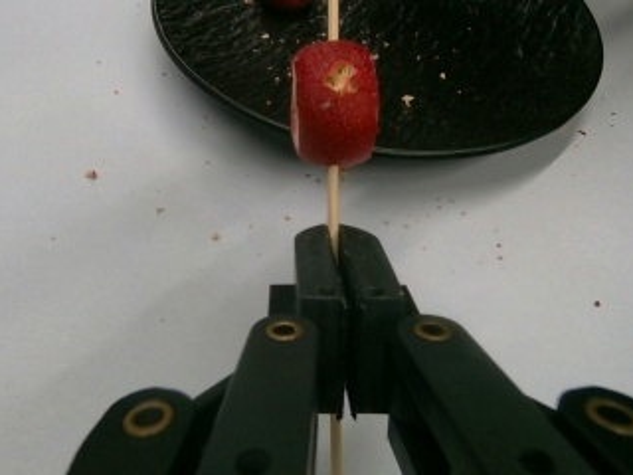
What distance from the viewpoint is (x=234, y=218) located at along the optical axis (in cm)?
15.6

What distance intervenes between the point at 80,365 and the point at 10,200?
2.82 inches

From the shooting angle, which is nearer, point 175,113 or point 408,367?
point 408,367

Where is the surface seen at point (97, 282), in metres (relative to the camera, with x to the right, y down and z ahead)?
(-0.072, 0.015, 0.138)

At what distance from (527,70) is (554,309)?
0.112 m

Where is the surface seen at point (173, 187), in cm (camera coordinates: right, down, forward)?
(-5.5, -1.9, 16.1)

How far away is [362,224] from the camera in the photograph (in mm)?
161

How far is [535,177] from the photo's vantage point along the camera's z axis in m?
0.184

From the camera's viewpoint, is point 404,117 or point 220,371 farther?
point 404,117

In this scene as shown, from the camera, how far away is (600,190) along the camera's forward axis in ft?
0.601

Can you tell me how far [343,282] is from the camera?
9.1 centimetres

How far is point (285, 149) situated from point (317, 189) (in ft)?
0.078

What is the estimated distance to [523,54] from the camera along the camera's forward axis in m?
0.206

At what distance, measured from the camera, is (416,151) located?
0.151 meters

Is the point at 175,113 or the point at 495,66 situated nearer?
the point at 175,113

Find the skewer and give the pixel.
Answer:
(331, 194)

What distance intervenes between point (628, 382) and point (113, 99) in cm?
21.8

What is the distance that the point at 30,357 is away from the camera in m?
0.123
